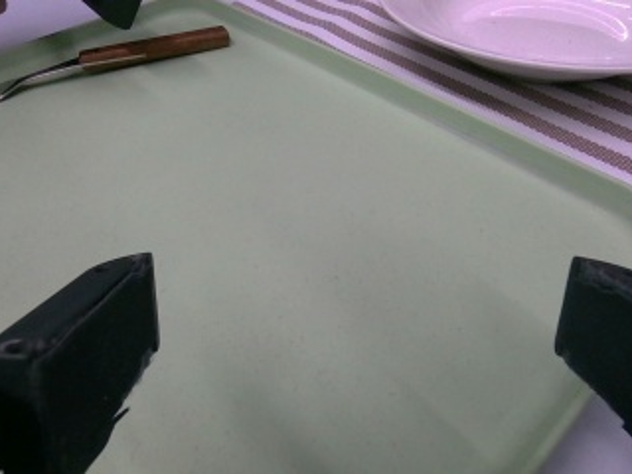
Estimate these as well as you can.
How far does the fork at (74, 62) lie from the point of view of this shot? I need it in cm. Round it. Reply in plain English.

The fork at (74, 62) has a depth from the camera of 29 cm.

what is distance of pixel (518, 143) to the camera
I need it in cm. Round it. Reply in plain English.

Pixel (518, 143) has a depth from the camera of 19 cm.

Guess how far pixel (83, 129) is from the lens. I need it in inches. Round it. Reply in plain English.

From the viewpoint of this photo, pixel (83, 129) is 10 in away.

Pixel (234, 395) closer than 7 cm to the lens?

Nope

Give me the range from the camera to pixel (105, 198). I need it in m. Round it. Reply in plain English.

The camera sees pixel (105, 198) at a depth of 0.20 m.

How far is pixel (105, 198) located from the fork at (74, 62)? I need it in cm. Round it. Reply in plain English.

The direct distance between pixel (105, 198) and the fork at (74, 62) works out to 15 cm.

